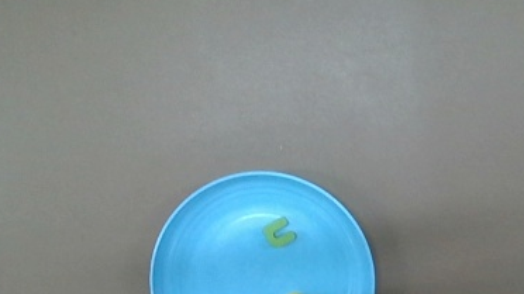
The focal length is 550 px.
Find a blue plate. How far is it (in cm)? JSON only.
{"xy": [264, 270], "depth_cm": 49.5}
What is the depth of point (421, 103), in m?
0.476
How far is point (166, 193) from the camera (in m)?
0.494
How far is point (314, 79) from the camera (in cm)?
47.7
